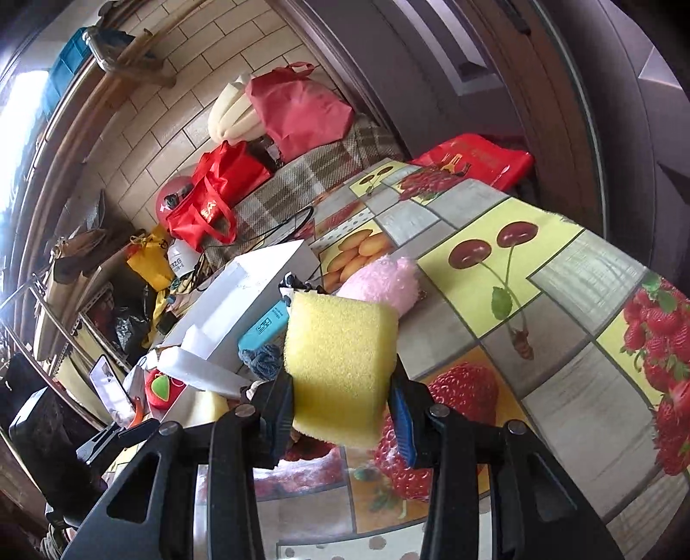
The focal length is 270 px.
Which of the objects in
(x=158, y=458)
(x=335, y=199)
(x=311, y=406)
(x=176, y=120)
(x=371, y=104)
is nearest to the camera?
(x=158, y=458)

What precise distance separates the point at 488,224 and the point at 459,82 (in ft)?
1.851

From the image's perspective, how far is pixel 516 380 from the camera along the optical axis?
0.113 meters

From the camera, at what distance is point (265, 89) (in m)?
0.610

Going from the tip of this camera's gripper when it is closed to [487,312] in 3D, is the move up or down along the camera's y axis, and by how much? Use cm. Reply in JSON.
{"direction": "up", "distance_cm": 2.3}

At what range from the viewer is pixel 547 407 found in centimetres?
9.1

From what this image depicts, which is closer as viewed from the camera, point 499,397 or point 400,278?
point 499,397

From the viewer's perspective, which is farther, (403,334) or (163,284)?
(163,284)

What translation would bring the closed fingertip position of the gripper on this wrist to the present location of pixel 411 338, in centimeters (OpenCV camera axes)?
(4.8, -0.3, 5.2)

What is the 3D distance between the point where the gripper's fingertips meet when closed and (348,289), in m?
0.078

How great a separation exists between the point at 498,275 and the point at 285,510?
0.218 meters

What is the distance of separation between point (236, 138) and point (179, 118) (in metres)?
0.452

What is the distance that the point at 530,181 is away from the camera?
1.498 ft

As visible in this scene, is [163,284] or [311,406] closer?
[311,406]

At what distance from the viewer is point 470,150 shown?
0.564m

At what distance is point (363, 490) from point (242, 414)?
0.305ft

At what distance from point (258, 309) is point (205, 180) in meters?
0.647

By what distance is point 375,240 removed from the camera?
0.327 metres

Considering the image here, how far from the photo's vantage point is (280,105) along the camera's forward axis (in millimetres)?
637

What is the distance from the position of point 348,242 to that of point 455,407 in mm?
281

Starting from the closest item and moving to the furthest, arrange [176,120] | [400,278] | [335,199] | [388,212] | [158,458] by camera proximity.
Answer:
1. [158,458]
2. [400,278]
3. [388,212]
4. [335,199]
5. [176,120]

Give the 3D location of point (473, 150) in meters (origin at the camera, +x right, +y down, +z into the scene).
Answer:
(0.341, -0.365, 0.559)

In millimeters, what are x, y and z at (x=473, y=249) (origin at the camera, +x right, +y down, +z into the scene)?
(113, -37, 208)

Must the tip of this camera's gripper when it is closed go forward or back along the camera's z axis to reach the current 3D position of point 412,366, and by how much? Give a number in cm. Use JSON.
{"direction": "forward", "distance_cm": 3.5}

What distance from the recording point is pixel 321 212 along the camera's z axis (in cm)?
56.9

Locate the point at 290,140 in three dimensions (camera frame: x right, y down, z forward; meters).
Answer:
(-0.152, -0.450, 0.688)

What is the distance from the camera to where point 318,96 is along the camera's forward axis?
24.32 inches
